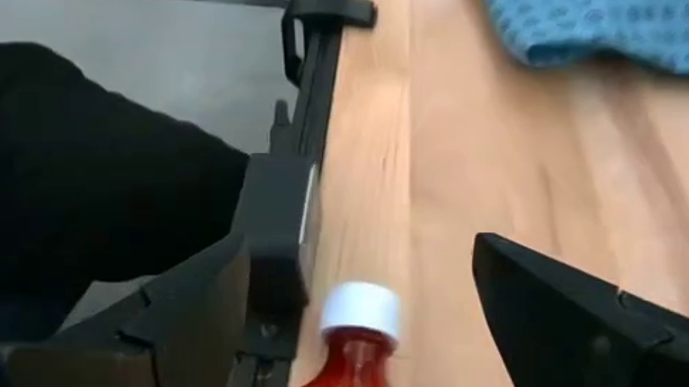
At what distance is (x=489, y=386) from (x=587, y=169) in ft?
0.418

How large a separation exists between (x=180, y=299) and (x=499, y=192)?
0.622ft

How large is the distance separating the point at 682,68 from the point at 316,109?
0.701 feet

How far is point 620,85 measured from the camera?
28.0 cm

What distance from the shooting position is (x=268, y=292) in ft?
0.541

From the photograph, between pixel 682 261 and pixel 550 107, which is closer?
pixel 682 261

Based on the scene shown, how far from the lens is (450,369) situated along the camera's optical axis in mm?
181

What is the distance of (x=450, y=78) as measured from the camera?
0.276m

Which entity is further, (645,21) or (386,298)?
(645,21)

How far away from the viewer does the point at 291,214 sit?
153mm

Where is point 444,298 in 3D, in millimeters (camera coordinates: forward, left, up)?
(197, -41, -44)

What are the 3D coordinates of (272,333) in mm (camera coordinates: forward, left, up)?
(176, 28, -54)

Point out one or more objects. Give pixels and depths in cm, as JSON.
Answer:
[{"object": "white cap", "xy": [360, 309], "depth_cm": 16.6}, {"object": "black frame rail", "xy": [314, 30], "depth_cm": 29.6}]

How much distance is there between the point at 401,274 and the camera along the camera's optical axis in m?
0.201

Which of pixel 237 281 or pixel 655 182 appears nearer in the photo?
pixel 237 281

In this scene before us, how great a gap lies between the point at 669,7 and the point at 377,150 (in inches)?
7.38

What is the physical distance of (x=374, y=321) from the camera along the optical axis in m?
0.166

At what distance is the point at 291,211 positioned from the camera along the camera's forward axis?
0.505ft
